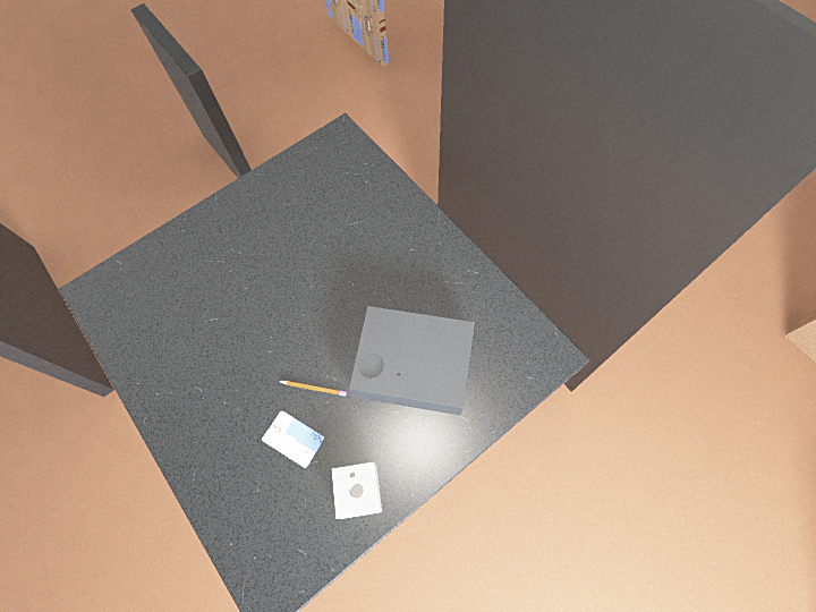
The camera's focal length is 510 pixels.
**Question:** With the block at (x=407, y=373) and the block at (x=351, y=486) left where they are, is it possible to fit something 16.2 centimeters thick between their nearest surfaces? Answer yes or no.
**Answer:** No.

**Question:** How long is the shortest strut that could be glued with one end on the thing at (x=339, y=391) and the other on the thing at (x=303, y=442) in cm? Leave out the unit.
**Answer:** 4.3

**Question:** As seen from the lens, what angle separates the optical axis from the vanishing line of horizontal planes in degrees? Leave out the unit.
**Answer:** 67

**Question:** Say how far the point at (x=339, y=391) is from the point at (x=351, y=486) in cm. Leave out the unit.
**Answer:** 15.4

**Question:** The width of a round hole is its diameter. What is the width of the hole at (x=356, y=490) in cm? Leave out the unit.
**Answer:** 2.1

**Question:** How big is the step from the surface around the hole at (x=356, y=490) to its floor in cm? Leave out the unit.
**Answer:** 1.3

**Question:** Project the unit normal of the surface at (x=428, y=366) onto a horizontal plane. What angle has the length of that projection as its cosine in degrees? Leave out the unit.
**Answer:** 90

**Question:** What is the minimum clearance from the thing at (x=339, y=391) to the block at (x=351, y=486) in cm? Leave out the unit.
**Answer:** 11.5

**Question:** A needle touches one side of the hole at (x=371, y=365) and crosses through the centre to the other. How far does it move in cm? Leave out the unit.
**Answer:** 4.0

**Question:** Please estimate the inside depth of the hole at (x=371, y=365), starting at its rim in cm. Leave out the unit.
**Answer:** 0.5

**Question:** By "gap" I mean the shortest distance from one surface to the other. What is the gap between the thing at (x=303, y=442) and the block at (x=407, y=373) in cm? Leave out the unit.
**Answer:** 7.8

